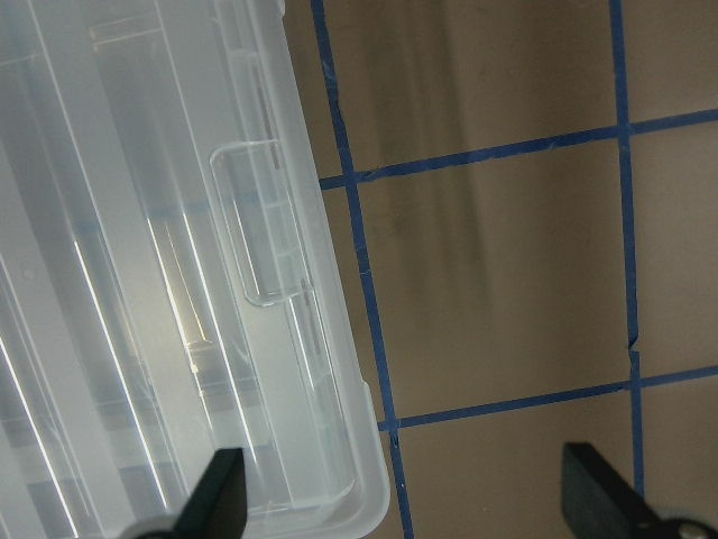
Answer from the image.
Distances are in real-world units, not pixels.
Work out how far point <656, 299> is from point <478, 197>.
My estimate is 0.20 metres.
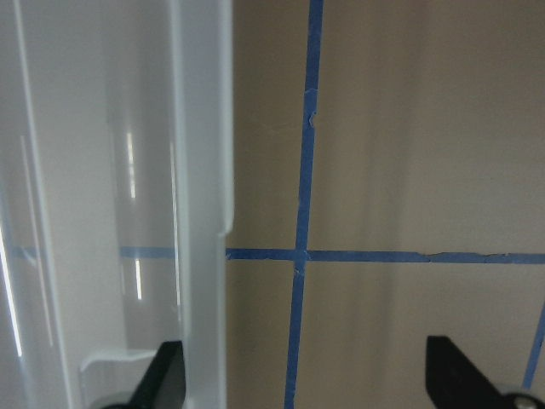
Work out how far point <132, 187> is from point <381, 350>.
My estimate is 0.27 metres.
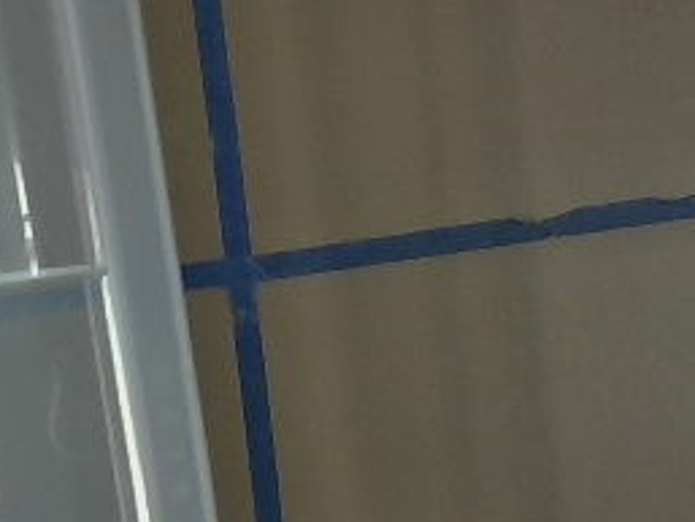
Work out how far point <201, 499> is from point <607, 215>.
My estimate is 0.25 metres.
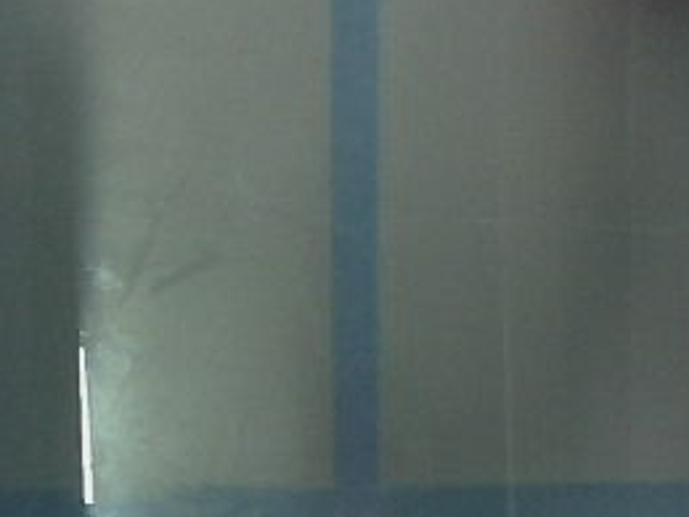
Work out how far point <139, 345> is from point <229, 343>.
My estimate is 0.02 metres.
